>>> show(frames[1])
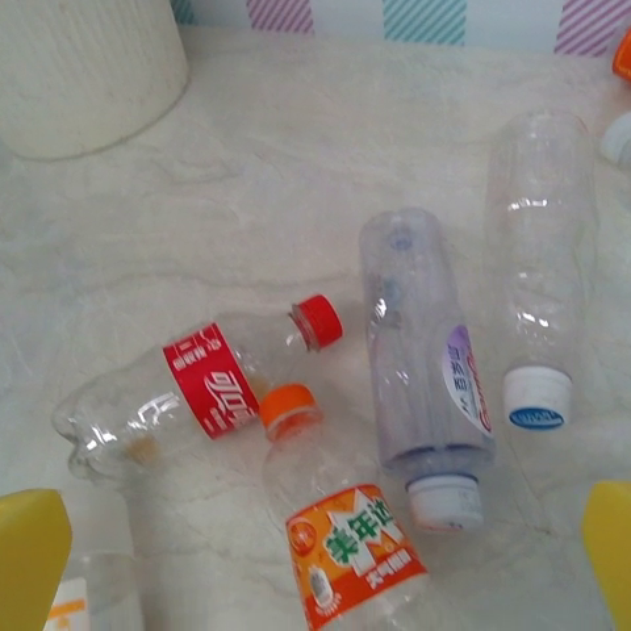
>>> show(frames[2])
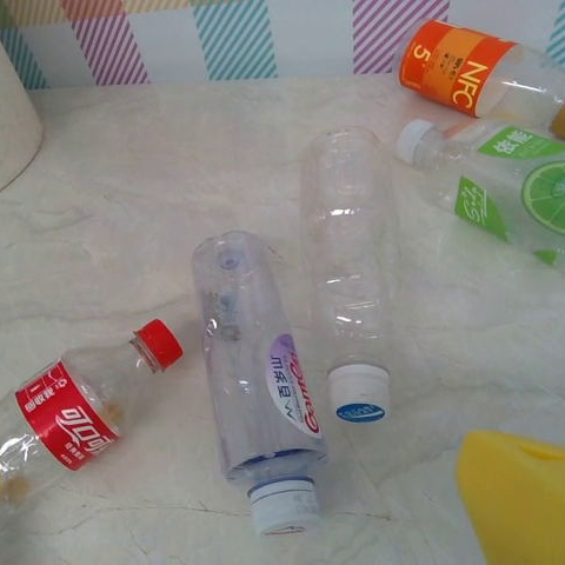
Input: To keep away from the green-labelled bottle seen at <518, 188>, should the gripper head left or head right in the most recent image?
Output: Left
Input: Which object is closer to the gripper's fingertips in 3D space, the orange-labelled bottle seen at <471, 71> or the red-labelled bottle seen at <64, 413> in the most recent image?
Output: The red-labelled bottle
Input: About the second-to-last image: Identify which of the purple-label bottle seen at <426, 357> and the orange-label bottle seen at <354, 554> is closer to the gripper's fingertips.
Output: The orange-label bottle
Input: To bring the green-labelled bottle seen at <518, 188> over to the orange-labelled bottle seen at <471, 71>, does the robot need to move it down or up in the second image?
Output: Up
